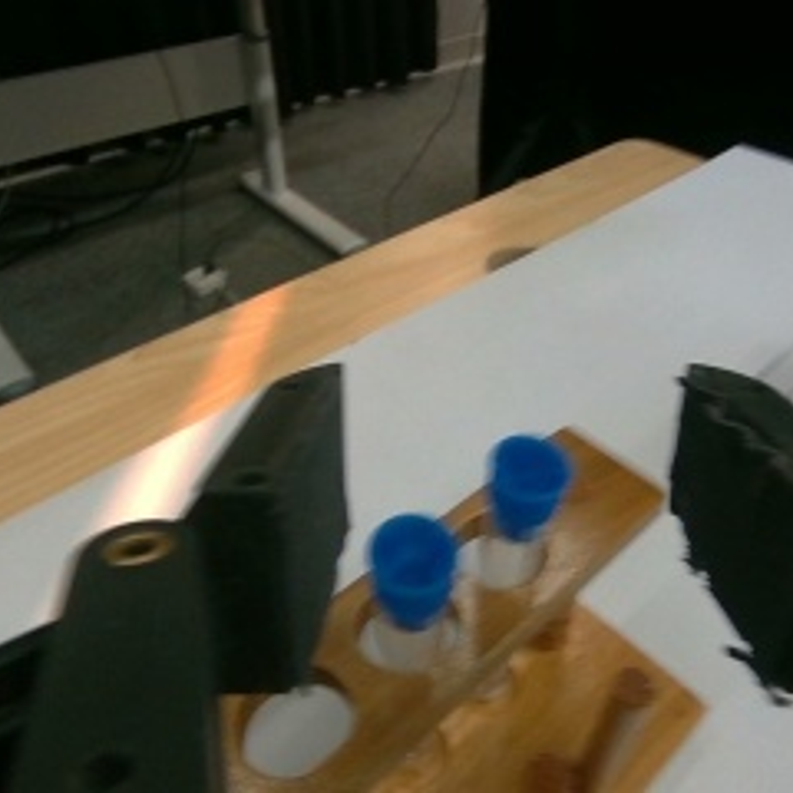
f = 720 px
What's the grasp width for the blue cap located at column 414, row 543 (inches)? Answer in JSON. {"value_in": 0.6}
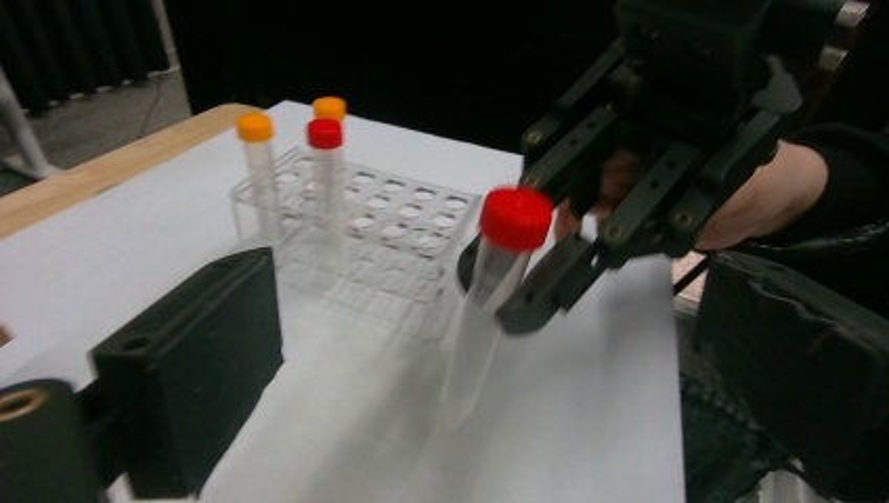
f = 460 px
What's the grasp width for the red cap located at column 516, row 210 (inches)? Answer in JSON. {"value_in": 0.8}
